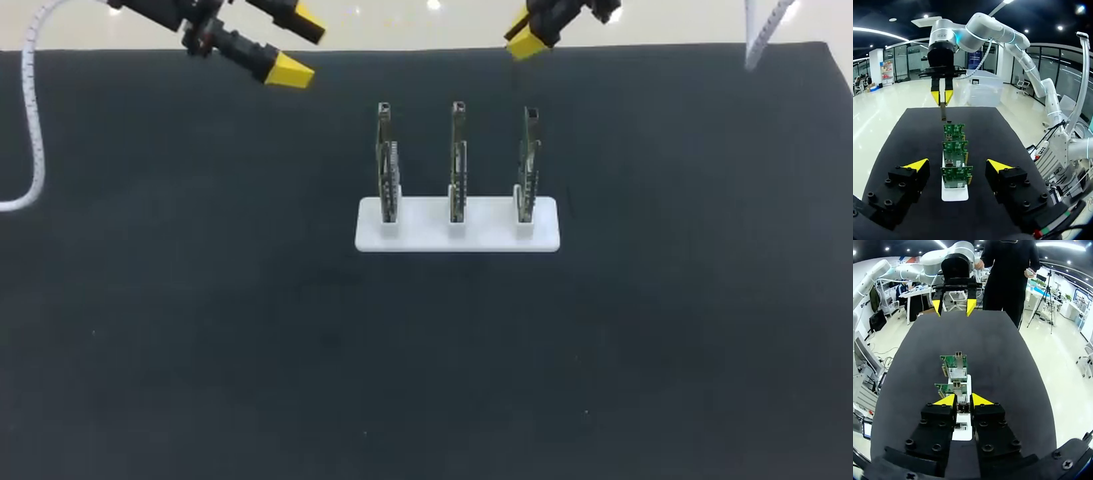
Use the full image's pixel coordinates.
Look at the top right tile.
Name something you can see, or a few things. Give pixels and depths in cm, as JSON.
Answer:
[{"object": "end board", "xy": [957, 175], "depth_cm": 21.0}]

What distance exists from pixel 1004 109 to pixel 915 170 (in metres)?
2.809

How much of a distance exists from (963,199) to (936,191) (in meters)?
0.087

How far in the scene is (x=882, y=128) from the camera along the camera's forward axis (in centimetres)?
151.1

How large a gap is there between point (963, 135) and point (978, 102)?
7.391ft

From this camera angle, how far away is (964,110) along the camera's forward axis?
2.392 feet

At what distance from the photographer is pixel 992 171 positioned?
0.091 metres

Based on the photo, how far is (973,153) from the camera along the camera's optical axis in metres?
0.415

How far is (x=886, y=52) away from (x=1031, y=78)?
6.823m

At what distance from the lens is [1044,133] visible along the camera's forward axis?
1.966 meters

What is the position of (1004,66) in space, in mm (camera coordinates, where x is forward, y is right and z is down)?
(4902, 1746, -2795)

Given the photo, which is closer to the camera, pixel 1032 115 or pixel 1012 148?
pixel 1012 148

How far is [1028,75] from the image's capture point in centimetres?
63.6

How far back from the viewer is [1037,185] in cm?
29.1

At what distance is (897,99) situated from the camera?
8.734ft

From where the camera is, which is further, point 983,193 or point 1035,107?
point 1035,107

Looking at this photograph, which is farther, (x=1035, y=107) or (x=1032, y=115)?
(x=1035, y=107)

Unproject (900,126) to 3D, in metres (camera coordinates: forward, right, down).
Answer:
(0.493, -0.405, 0.037)
